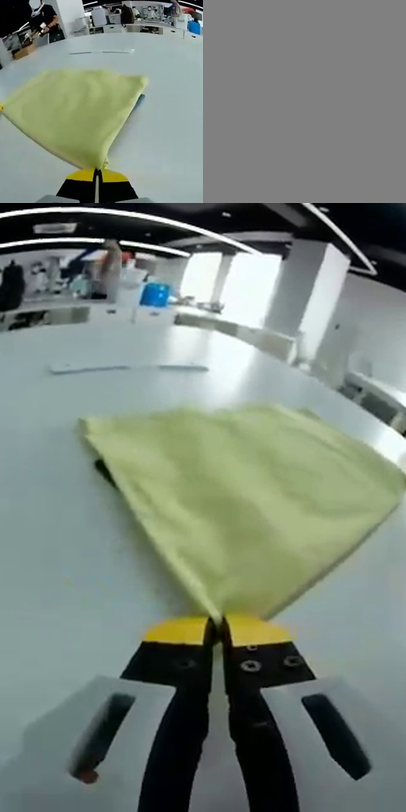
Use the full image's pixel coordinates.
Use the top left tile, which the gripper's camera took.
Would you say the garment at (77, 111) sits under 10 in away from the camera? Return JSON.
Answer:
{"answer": true}
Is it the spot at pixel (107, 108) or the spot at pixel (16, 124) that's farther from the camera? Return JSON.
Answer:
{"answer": "spot at pixel (16, 124)"}
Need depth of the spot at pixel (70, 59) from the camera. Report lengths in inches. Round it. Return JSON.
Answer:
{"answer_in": 18}
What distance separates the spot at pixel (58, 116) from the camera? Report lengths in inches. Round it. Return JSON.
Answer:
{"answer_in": 7}
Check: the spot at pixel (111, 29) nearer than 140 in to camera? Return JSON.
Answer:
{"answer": true}
